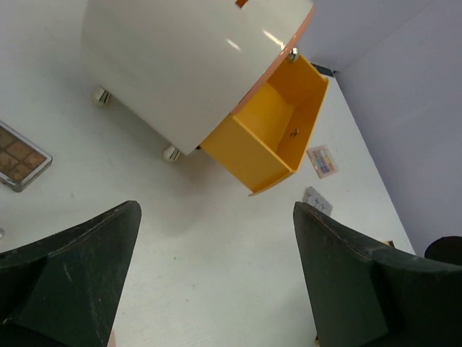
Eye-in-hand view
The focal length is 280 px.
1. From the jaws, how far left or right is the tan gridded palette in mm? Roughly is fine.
222 mm to the left
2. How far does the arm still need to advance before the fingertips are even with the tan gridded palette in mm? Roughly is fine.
129 mm
